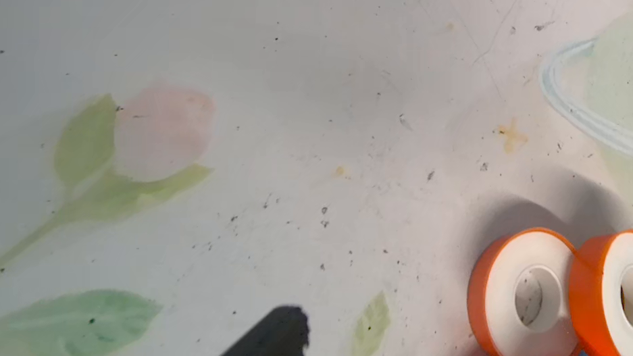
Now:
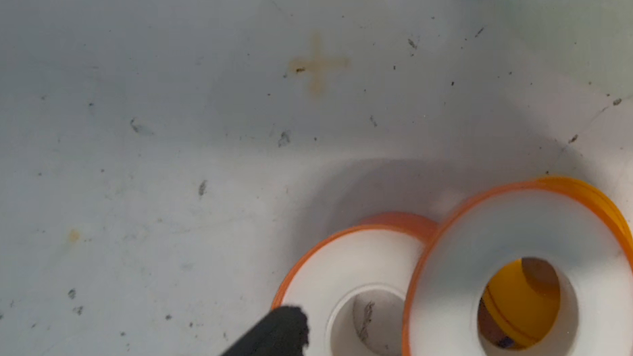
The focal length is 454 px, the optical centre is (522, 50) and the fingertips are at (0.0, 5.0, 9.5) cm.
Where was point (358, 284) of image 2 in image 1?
[536, 262]
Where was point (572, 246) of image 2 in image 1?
out of view
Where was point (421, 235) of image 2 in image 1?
[568, 246]
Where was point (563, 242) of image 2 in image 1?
out of view
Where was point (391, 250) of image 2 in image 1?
[555, 249]
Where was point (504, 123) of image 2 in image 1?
[594, 209]
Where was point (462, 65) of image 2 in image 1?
[579, 169]
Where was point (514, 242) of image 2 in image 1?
out of view
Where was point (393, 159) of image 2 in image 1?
[536, 204]
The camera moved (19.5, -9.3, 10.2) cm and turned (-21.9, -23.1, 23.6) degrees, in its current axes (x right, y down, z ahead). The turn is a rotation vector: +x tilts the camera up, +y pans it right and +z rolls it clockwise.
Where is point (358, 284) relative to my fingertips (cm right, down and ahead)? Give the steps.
Match in image 1: (536, 262)
Lens distortion: small
Without the rotation = (536, 262) rotated by (21.9, 23.1, -23.6) degrees = (773, 29)
Parallax in x = 773 − 358 = 415 px
Pixels from centre = 773 − 522 = 251 px
Depth = (focal length × move right − pixels from centre × move ahead) / parallax = (454 × 19.5 − 251 × 10.2) / 415 = (8853 − 2560.2) / 415 = 6292.8 / 415 = 15.2 cm
Right of the camera ≈ -5.5 cm
Down from the camera ≈ 7.3 cm
From the fingertips = (right, down, depth) − fingertips = (-5.5, 7.3, 15.2) − (0.0, 5.0, 9.5) = (-5.5, 2.3, 5.7) cm
Between the fingers? no
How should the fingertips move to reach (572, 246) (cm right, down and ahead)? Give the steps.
Match in image 1: out of view, so can't triangulate
Depth ≈ 13.9 cm
Right of the camera ≈ 1.6 cm
Down from the camera ≈ 5.6 cm
From the fingertips = (right, down, depth) − fingertips = (1.6, 5.6, 13.9) − (0.0, 5.0, 9.5) = (1.6, 0.6, 4.4) cm
Between the fingers? no
